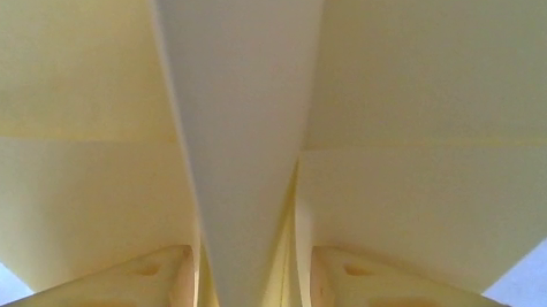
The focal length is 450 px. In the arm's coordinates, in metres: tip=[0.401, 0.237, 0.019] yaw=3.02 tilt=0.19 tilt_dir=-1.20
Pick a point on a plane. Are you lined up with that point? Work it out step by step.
Plane: at (250, 47)
Where the gripper would land: (253, 265)
Gap right in the image: about -0.001 m
Gap up in the image: about 0.045 m
Image right, in the arm's axes = (cos(yaw), sin(yaw)) = (cos(3.02), sin(3.02)) = (-0.993, 0.121)
Image up, in the arm's axes = (-sin(yaw), cos(yaw)) = (-0.121, -0.993)
Move = gap right * image right + gap up * image up = -0.001 * (-0.993, 0.121) + 0.045 * (-0.121, -0.993) = (-0.004, -0.045) m
Target = tip + move = (0.401, 0.237) + (-0.004, -0.045) = (0.397, 0.192) m
Distance to move = sqrt((-0.004)^2 + (-0.045)^2) = 0.045 m
Lined up (within 0.02 m)? 0.045 >= 0.02, so no
